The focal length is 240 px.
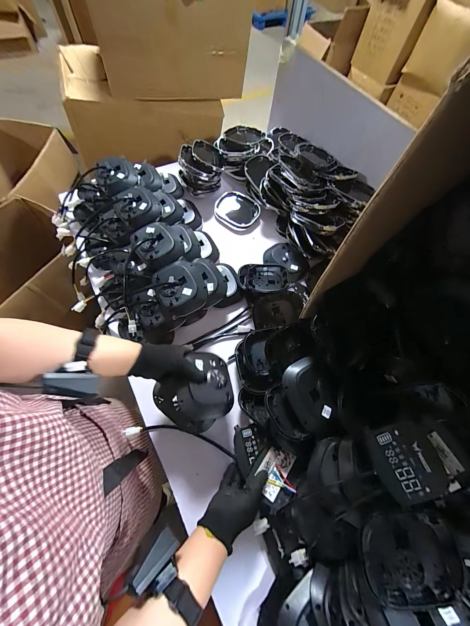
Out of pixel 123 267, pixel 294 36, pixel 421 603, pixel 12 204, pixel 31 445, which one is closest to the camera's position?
pixel 31 445

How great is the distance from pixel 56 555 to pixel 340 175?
0.92 meters

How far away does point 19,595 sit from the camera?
17.2cm

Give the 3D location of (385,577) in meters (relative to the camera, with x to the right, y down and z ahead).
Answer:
(0.216, 0.380, 0.350)

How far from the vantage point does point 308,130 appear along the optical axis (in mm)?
880

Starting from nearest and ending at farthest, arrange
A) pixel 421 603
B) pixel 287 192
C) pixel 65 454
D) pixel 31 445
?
1. pixel 31 445
2. pixel 65 454
3. pixel 421 603
4. pixel 287 192

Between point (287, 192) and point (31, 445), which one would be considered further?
point (287, 192)

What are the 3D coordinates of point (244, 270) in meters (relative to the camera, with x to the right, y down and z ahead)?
(0.027, -0.123, 0.702)

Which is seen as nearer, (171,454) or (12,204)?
(171,454)

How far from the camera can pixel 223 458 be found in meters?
0.54

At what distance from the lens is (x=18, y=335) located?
13.21 inches

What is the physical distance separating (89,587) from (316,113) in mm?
1184

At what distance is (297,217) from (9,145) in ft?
5.82

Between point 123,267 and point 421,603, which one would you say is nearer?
point 421,603

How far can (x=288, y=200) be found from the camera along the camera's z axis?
0.73 m

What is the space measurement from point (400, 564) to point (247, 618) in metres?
0.28

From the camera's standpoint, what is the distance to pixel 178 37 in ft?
2.87

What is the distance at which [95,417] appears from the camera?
43.4 cm

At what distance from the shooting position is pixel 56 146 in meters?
1.36

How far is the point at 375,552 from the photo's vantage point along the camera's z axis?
0.36 meters

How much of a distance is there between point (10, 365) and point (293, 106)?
1.09 metres

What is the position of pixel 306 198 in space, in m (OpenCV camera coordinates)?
(0.203, -0.325, 0.693)

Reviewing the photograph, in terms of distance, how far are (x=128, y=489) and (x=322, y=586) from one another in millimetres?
355
